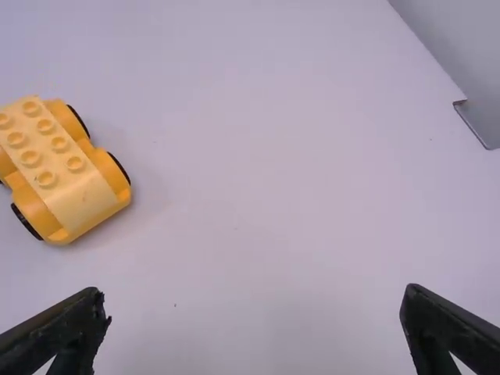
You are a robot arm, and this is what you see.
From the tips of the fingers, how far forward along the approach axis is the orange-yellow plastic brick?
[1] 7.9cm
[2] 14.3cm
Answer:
[1]
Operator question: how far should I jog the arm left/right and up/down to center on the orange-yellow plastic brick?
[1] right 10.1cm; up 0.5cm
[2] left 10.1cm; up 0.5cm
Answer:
[2]
